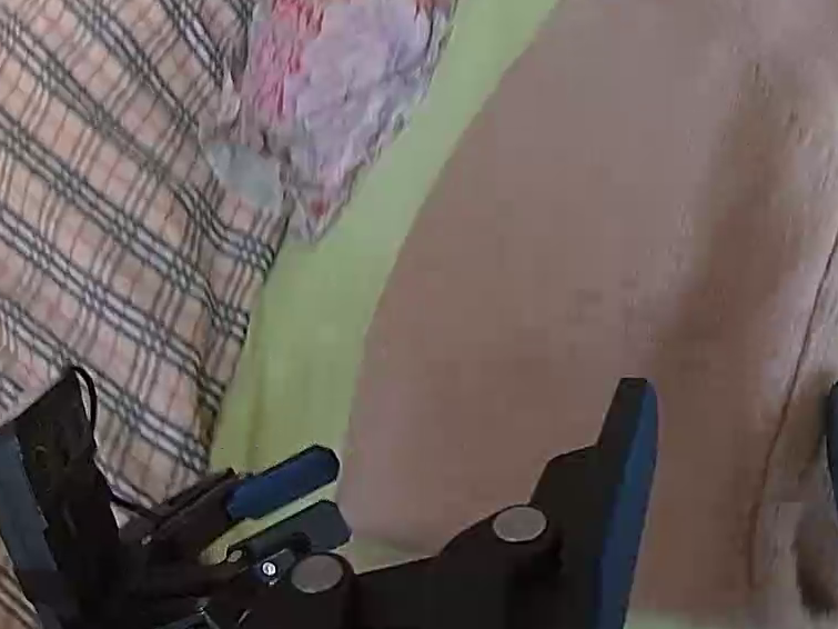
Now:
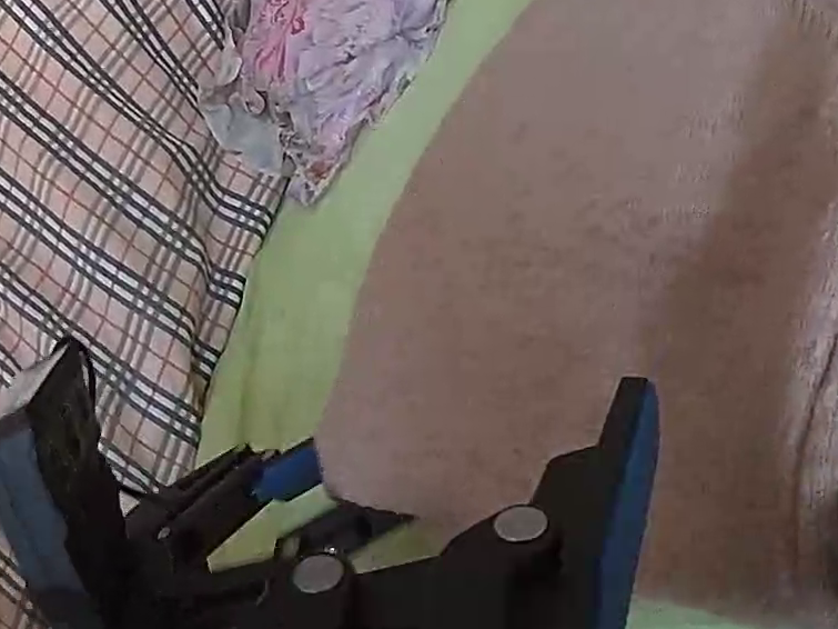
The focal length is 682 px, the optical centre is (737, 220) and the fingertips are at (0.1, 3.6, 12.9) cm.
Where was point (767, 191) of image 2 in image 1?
[730, 261]
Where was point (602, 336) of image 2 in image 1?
[589, 382]
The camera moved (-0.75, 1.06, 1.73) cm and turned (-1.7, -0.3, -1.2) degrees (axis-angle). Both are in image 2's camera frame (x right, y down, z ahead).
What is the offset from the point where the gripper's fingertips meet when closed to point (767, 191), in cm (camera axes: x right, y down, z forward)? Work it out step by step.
Match in image 1: (730, 261)
Lens distortion: small
With the camera's turn undone = (730, 261) rotated by (1.7, 0.3, 1.2) degrees = (733, 241)
Disparity in y = 241 - 191 = 50 px
Pixels from centre = 241 - 220 = 21 px
Depth = (focal length * move down - pixels from centre * move ahead) / disparity = (682 * 1.06 - 21 * 1.73) / 50 = (722.92 - 36.33) / 50 = 686.59 / 50 = 13.7 cm
Right of the camera = (x - centre x) * depth / focal length = (767 - 737) * 13.7 / 682 = 0.6 cm
Down from the camera = (y - centre y) * depth / focal length = (191 - 220) * 13.7 / 682 = -0.6 cm
Offset = (right, down, depth) - fingertips = (0.6, -0.6, 13.7) - (0.1, 3.6, 12.9) = (0.5, -4.2, 0.8) cm
Is that point where the fingertips would close? no
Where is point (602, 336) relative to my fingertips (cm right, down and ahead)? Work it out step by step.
Match in image 1: (589, 382)
Lens distortion: too large to triangulate
Depth ~ 14.6 cm
Right of the camera = (x - centre x) * depth / focal length = (602 - 737) * 14.6 / 682 = -2.9 cm
Down from the camera = (y - centre y) * depth / focal length = (336 - 220) * 14.6 / 682 = 2.5 cm
Offset = (right, down, depth) - fingertips = (-2.9, 2.5, 14.6) - (0.1, 3.6, 12.9) = (-3.0, -1.1, 1.7) cm
Is that point where the fingertips would close? no
